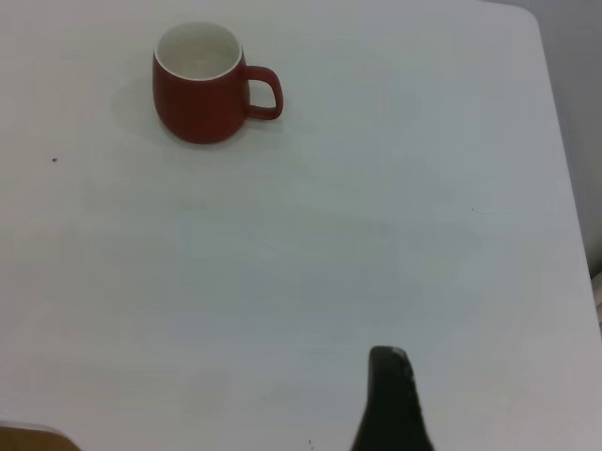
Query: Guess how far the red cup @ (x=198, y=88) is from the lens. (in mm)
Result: The photo places the red cup @ (x=198, y=88) at a depth of 514 mm.
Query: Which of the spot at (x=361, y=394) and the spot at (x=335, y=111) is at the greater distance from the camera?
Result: In terms of distance to the camera, between the spot at (x=361, y=394) and the spot at (x=335, y=111) the larger belongs to the spot at (x=335, y=111).
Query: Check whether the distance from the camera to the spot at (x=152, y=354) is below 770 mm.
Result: yes
